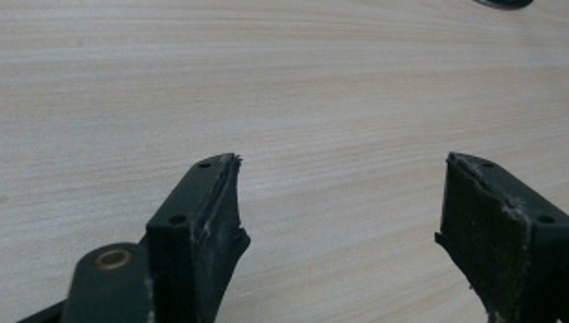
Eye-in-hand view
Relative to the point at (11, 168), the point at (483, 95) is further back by 10.3 cm.
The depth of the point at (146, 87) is 15.8 cm.
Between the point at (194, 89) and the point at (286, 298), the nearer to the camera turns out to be the point at (286, 298).
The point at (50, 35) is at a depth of 15.3 cm.
